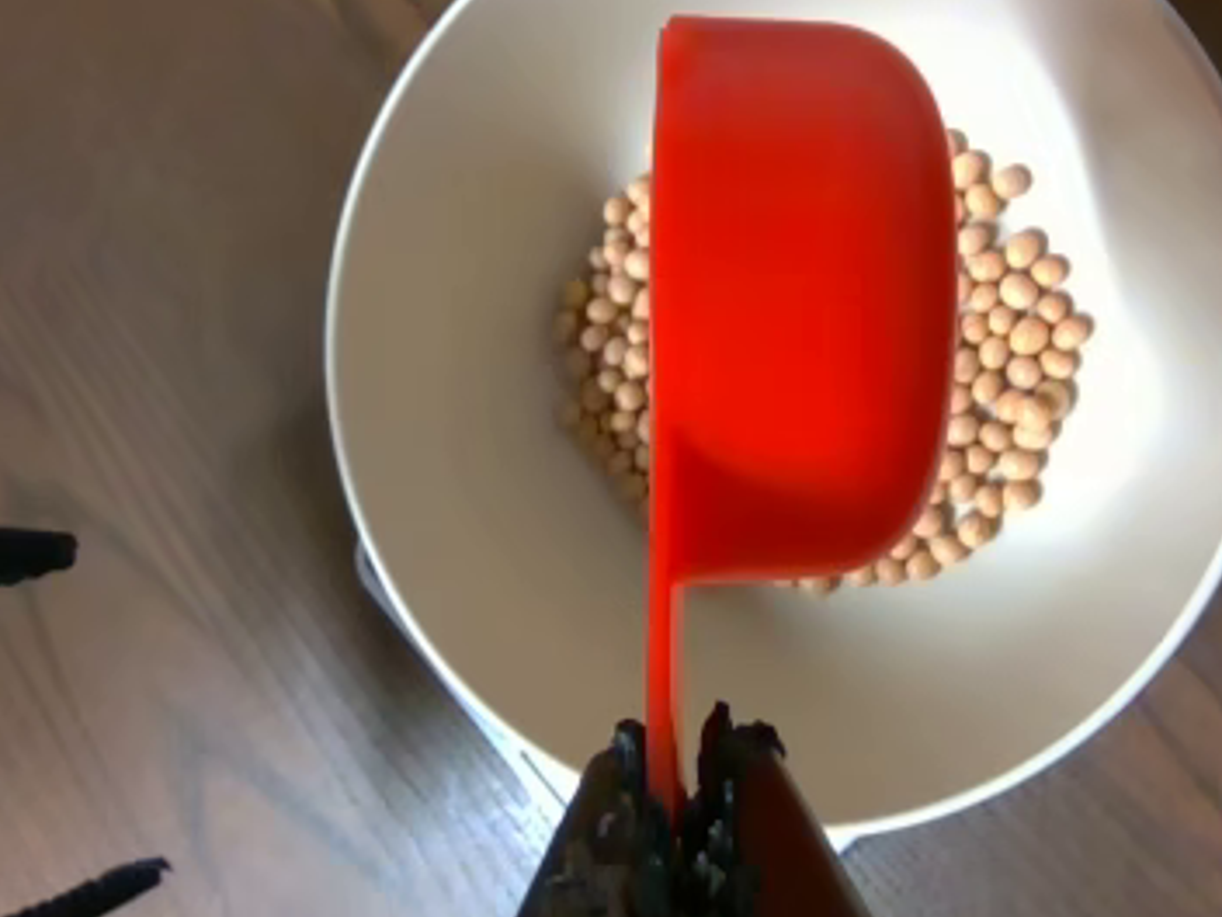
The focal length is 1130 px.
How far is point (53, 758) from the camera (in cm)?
40.6
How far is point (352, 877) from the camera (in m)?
0.353
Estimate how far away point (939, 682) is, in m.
0.210
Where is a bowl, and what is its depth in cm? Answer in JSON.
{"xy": [935, 682], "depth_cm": 21.1}
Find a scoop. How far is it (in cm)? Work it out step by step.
Pixel: (807, 189)
Opposite edges: (649, 414), (944, 416)
Span in pixels = √((944 − 649)² + (416 − 414)²) = 295 px
Actual span ≈ 2.6 cm
Depth = focal length × actual span ÷ span in pixels = 1130 × 2.6 ÷ 295 = 10.0 cm
